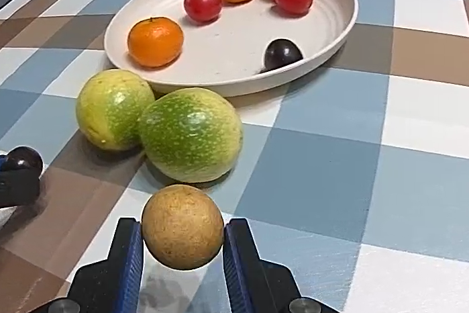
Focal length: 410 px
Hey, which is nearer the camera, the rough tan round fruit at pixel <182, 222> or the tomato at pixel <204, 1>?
The rough tan round fruit.
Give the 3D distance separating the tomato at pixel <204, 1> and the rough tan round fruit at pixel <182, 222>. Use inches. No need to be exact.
About 10 inches.
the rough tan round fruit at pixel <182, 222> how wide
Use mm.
About 24 millimeters.
